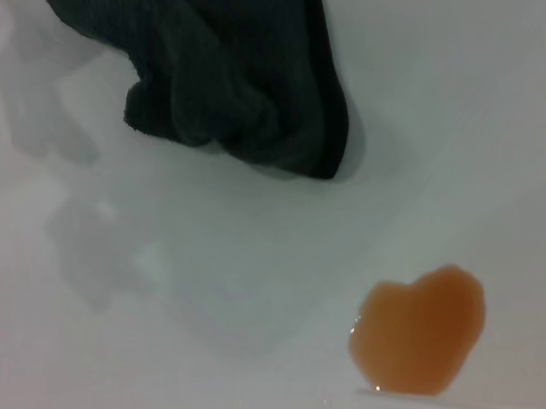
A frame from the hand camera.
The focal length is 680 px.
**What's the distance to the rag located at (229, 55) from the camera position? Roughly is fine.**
around 26 centimetres

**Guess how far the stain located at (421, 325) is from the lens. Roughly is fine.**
around 23 centimetres

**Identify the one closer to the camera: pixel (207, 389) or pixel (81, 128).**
pixel (207, 389)

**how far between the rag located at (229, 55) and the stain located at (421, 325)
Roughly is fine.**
around 12 centimetres

